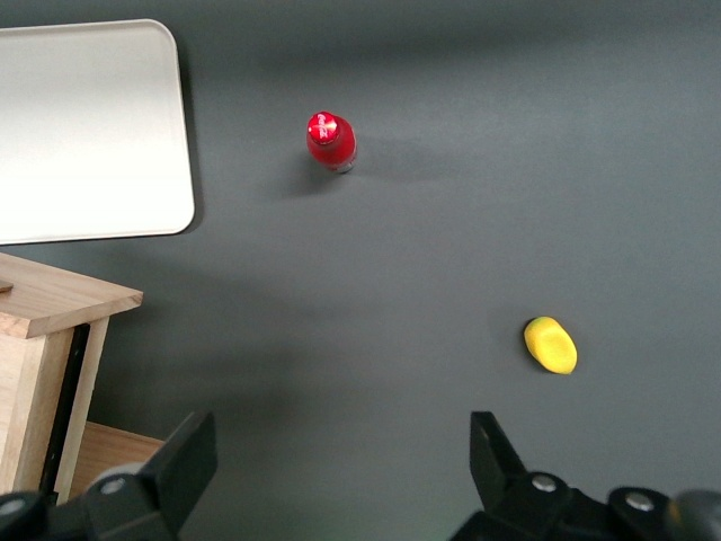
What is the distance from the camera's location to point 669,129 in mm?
574

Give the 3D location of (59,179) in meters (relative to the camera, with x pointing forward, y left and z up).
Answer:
(0.578, 0.412, 0.123)

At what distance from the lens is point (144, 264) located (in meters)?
0.596

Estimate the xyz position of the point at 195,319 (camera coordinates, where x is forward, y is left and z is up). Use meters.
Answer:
(0.606, 0.238, -0.068)

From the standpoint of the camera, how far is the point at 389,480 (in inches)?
25.14

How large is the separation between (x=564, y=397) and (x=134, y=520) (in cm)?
64.7

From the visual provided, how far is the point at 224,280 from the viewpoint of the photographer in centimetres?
59.9

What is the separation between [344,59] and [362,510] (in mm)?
639

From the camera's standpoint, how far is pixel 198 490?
0.127m

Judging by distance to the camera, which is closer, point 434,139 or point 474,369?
point 434,139

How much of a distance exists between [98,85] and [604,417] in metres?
0.837

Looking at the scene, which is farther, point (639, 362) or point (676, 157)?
point (639, 362)

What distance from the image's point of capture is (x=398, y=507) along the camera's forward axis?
0.644 metres

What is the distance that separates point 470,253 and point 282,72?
34.5cm

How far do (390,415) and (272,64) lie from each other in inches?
19.92

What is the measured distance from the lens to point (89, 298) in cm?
38.1

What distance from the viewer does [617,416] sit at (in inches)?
24.73

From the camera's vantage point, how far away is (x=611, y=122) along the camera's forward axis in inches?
22.55

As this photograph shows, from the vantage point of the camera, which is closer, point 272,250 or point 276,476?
point 272,250

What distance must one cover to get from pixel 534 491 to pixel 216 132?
58.3 centimetres

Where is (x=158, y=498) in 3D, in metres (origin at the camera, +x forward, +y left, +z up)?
(0.106, 0.051, -0.056)
